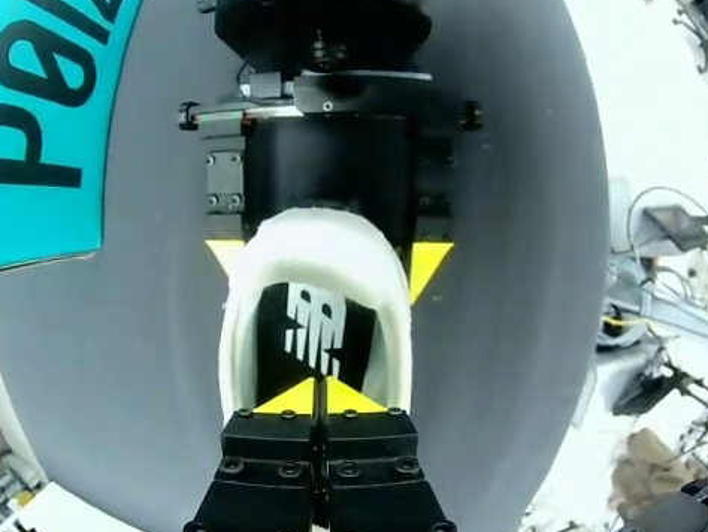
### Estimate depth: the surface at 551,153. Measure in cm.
18.4

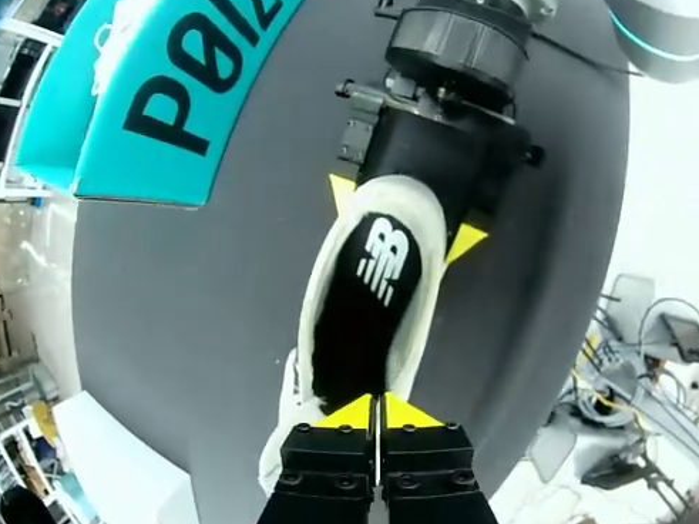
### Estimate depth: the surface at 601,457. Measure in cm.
58.2

